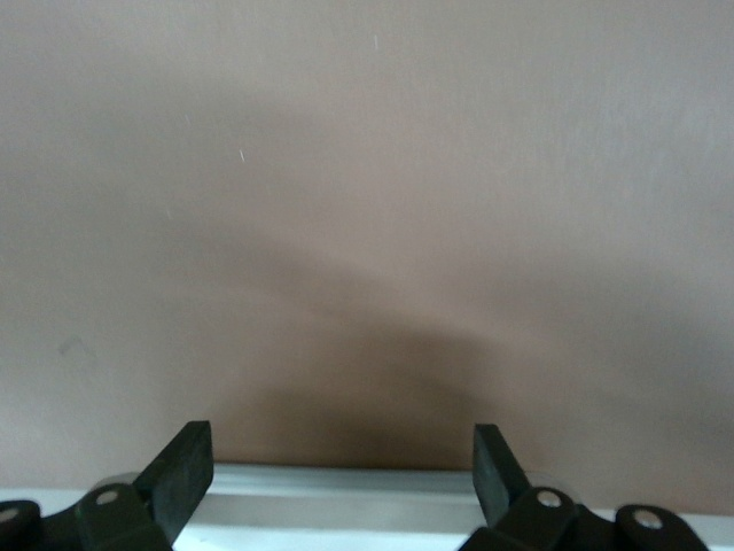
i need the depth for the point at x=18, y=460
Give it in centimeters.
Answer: 33.6 cm.
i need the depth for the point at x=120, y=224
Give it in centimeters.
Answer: 27.1 cm.
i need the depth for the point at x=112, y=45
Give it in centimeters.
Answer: 23.9 cm.
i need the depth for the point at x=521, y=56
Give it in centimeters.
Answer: 22.8 cm.
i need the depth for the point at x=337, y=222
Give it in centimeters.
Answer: 26.2 cm.
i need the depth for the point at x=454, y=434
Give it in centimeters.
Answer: 30.3 cm.
